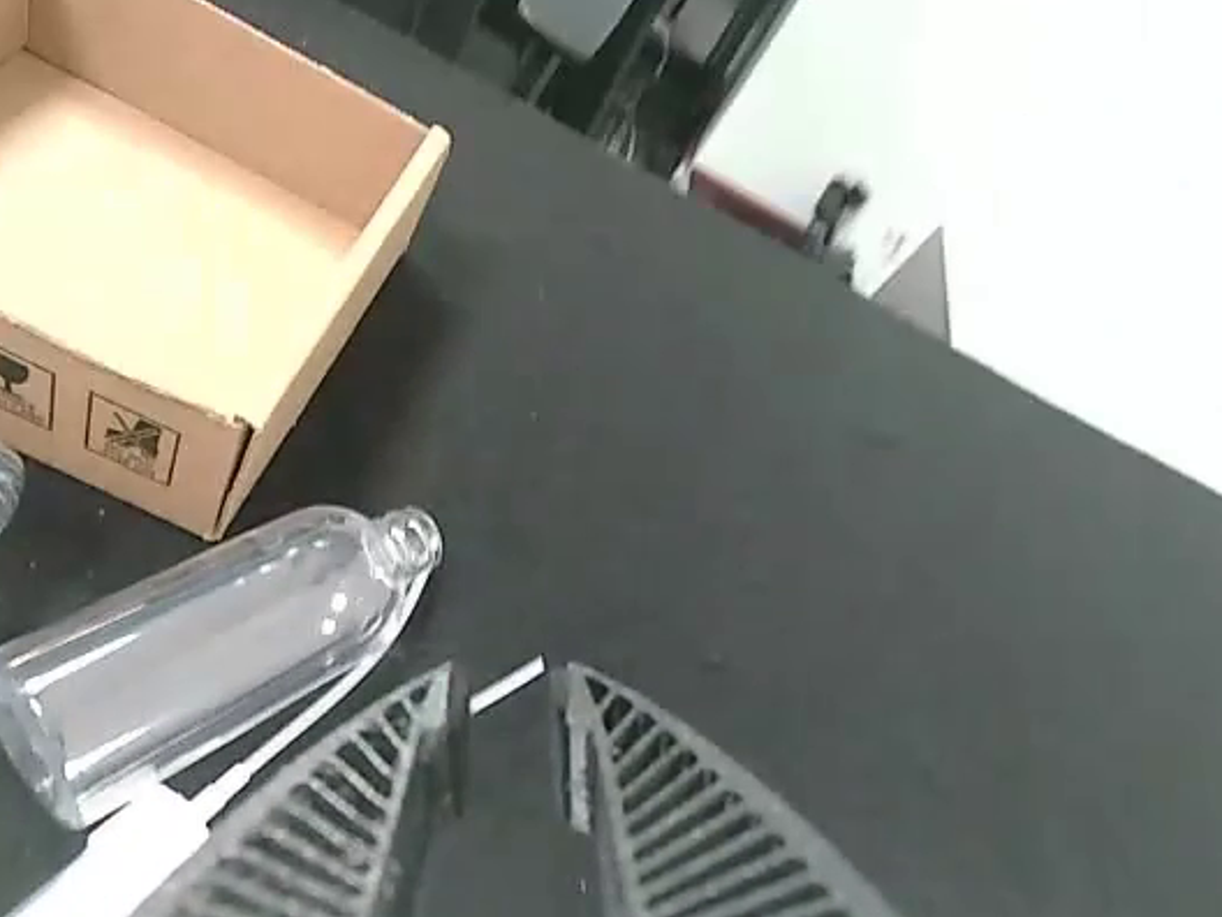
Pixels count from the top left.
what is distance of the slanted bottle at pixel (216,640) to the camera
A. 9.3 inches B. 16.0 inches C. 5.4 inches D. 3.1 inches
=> A.
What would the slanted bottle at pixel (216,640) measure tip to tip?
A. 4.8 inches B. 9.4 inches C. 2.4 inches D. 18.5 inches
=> A.
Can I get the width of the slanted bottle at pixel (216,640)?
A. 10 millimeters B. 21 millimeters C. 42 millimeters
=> C.
